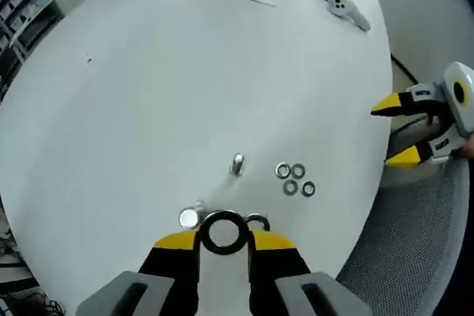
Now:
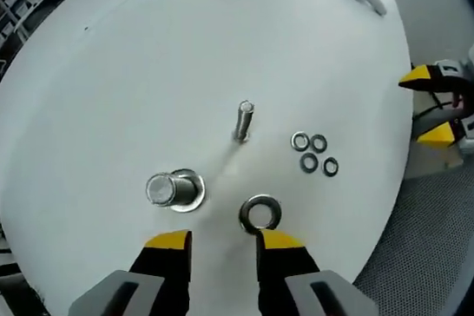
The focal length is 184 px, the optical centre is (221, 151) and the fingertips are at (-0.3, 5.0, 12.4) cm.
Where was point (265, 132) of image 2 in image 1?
[255, 165]
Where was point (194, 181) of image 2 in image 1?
[204, 207]
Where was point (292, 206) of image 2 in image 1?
[278, 222]
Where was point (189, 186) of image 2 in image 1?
[201, 211]
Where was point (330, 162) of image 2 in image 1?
[308, 185]
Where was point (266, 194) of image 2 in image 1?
[257, 213]
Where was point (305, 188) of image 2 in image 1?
[287, 208]
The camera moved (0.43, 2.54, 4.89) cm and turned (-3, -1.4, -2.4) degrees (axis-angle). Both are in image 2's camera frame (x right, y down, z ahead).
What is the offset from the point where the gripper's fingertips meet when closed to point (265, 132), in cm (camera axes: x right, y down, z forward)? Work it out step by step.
In image 1: (255, 165)
Lens distortion: small
Corrected for the turn = (255, 165) rotated by (3, 1.4, 2.4) degrees = (259, 157)
Shift in y = 157 - 132 = 25 px
Pixels from centre = 157 - 151 = 6 px
Depth = (focal length * move down - pixels from centre * move ahead) / shift = (184 * 2.54 - 6 * 4.89) / 25 = (467.36 - 29.34) / 25 = 438.02 / 25 = 17.5 cm
Right of the camera = (x - centre x) * depth / focal length = (265 - 221) * 17.5 / 184 = 4.2 cm
Down from the camera = (y - centre y) * depth / focal length = (132 - 151) * 17.5 / 184 = -1.8 cm
From the fingertips = (right, down, depth) - fingertips = (4.2, -1.8, 17.5) - (-0.3, 5.0, 12.4) = (4.5, -6.8, 5.1) cm
Between the fingers? no
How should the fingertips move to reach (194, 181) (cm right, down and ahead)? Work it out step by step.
In image 1: (204, 207)
Lens distortion: too large to triangulate
Depth: about 14.9 cm
Right of the camera = (x - centre x) * depth / focal length = (194 - 221) * 14.9 / 184 = -2.2 cm
Down from the camera = (y - centre y) * depth / focal length = (181 - 151) * 14.9 / 184 = 2.4 cm
From the fingertips = (right, down, depth) - fingertips = (-2.2, 2.4, 14.9) - (-0.3, 5.0, 12.4) = (-1.9, -2.6, 2.5) cm
Between the fingers? no
